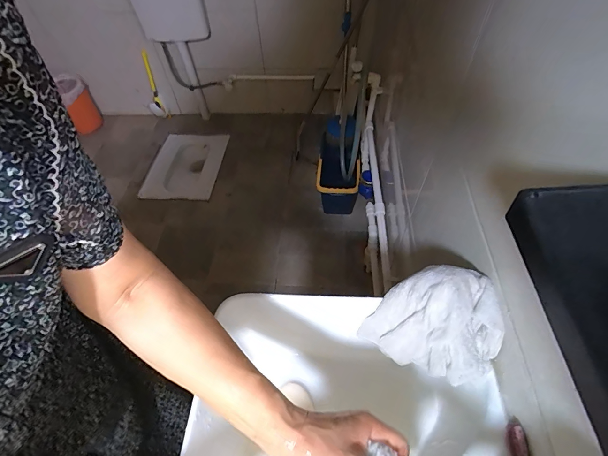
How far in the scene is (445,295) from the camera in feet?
1.37

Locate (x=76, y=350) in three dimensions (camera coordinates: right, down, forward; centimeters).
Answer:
(-30.3, 16.3, 42.9)

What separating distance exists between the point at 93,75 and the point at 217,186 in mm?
865

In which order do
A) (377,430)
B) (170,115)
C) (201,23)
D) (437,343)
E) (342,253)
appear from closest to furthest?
(377,430) < (437,343) < (342,253) < (201,23) < (170,115)

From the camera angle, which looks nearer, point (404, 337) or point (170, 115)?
point (404, 337)

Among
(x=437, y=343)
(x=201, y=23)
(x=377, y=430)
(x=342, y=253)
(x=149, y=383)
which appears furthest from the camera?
(x=201, y=23)

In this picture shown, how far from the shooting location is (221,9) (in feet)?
5.41

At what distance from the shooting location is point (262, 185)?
1864 millimetres

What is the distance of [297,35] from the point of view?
5.236ft

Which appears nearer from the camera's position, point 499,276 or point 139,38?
point 499,276

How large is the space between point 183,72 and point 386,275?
1.62 meters

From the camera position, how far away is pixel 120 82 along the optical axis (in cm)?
177.7

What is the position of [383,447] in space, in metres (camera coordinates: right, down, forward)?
(0.075, 0.204, 0.300)

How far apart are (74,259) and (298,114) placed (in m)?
1.71

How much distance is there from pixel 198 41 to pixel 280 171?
840 mm

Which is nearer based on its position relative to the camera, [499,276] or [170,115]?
[499,276]

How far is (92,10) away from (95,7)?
0.03 meters

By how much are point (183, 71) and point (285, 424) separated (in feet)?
6.53

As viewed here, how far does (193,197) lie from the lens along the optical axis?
1.72 m

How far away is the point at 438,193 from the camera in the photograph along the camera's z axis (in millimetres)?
1422

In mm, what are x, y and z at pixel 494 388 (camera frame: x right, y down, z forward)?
(233, 196, 393)

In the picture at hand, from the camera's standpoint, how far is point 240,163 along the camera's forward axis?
1.89 m

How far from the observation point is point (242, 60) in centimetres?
178.5
